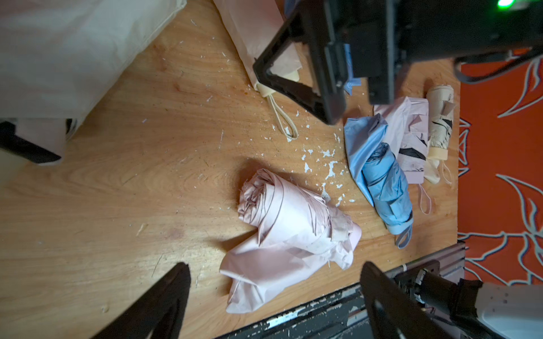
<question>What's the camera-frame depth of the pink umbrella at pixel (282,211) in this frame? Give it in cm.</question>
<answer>20.1 cm.</answer>
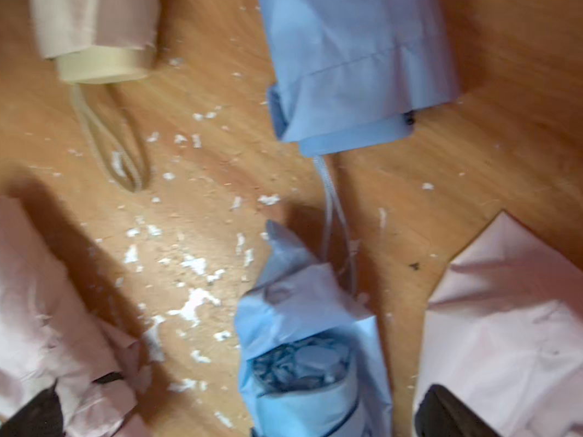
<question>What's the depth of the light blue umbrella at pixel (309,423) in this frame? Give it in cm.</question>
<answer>16.6 cm.</answer>
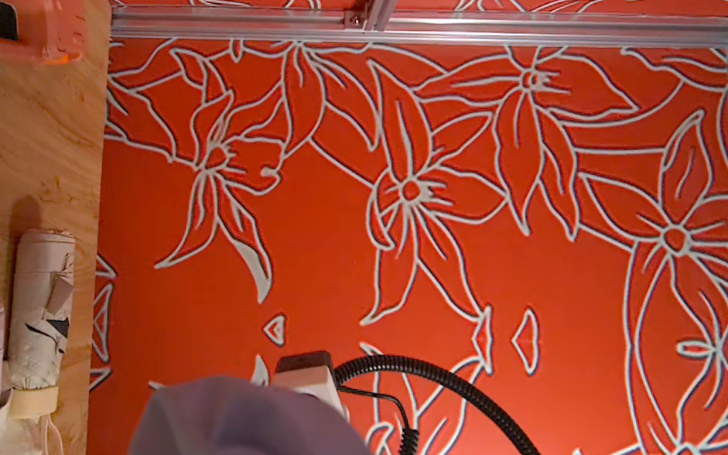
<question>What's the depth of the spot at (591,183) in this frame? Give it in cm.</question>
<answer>87.8 cm.</answer>
